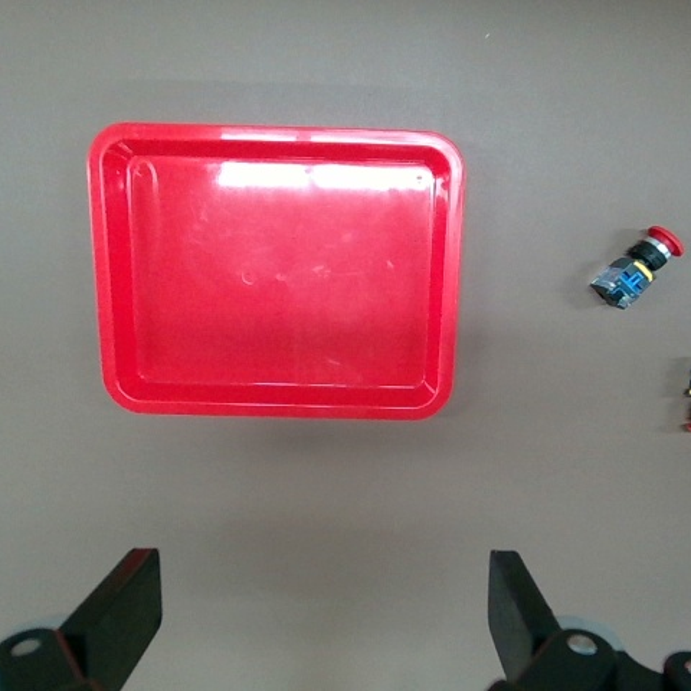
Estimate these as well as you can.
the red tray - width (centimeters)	32.9
